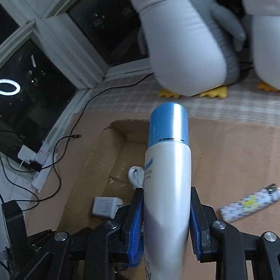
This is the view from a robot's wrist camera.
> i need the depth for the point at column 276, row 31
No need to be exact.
It's 14 cm away.
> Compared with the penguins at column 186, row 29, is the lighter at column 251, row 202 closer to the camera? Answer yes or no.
yes
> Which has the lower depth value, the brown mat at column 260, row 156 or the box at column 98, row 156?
The brown mat sits closer.
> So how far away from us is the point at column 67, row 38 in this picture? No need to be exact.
It's roughly 47 cm from the lens.
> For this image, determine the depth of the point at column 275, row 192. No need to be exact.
The point at column 275, row 192 sits about 15 cm away.
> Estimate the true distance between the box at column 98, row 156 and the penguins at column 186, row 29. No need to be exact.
It's about 26 cm.
